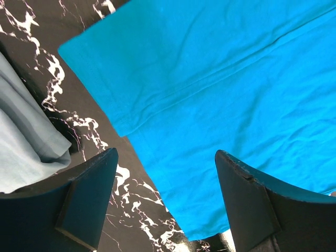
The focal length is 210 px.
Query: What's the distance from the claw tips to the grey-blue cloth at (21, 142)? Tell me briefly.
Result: Right now, the grey-blue cloth at (21, 142) is 7 inches from the gripper tips.
